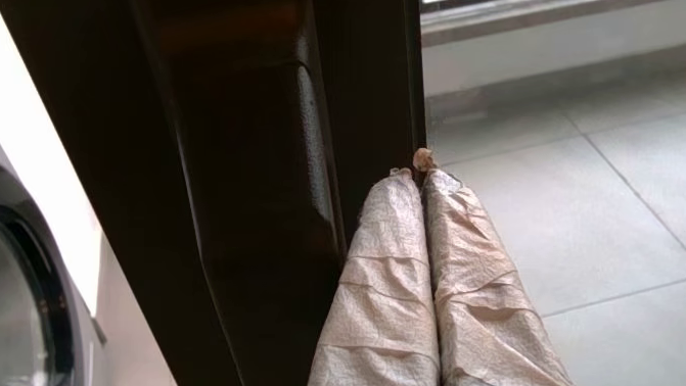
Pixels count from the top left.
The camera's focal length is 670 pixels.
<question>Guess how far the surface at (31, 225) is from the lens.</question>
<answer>98.4 centimeters</answer>
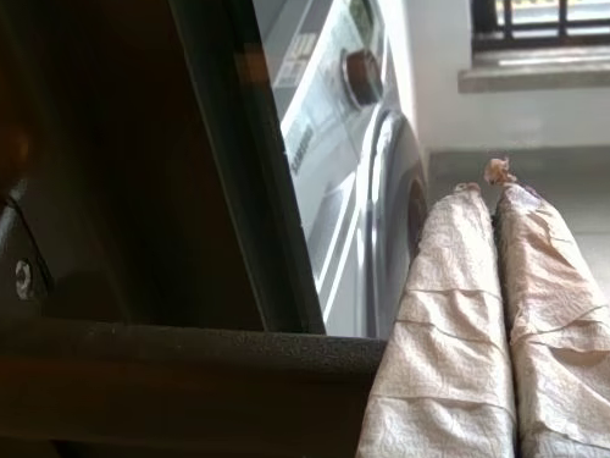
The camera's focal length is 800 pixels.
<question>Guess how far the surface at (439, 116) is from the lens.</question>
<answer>202.8 centimeters</answer>
